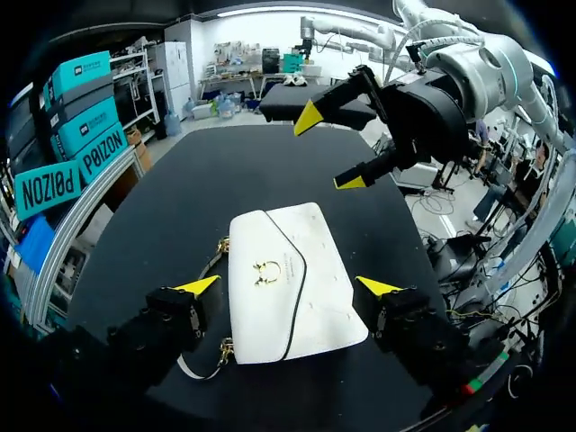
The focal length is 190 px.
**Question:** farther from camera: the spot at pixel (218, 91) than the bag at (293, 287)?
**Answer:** Yes.

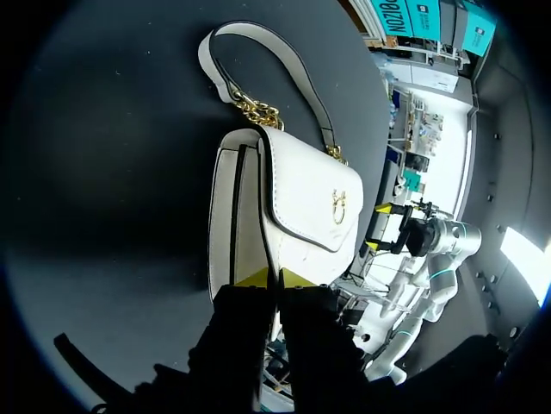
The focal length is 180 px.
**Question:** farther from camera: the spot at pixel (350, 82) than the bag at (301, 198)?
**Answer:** Yes.

